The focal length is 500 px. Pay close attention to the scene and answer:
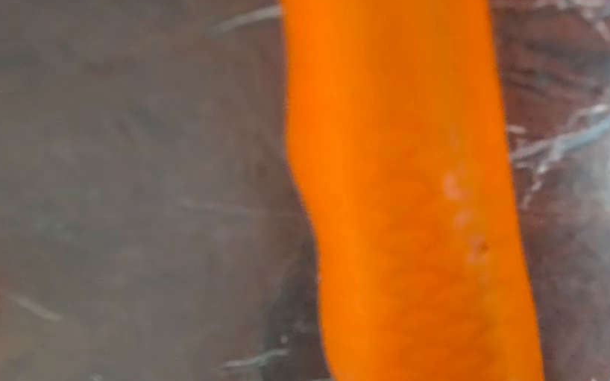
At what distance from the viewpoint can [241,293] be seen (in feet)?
0.270

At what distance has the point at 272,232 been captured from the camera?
0.246 ft

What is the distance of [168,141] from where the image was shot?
7.1 cm

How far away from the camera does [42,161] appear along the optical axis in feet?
0.255

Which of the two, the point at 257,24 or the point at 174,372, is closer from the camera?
the point at 257,24

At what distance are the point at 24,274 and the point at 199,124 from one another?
0.130ft

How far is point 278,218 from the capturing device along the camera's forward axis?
7.3 cm

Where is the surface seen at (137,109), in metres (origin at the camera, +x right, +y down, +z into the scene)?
(-0.019, -0.009, 0.070)

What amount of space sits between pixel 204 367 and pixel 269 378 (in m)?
0.011

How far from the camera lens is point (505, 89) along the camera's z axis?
5.5 cm

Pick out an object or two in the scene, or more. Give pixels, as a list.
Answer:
- small sickle (390, 77)

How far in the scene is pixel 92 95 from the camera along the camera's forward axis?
0.070 meters

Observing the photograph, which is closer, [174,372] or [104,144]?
[104,144]

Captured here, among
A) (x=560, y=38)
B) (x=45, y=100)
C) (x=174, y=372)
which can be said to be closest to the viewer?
(x=560, y=38)

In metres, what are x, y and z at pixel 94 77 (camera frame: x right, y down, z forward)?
(-0.023, -0.013, 0.069)

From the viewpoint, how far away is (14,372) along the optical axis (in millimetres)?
104

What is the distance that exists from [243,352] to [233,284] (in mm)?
14
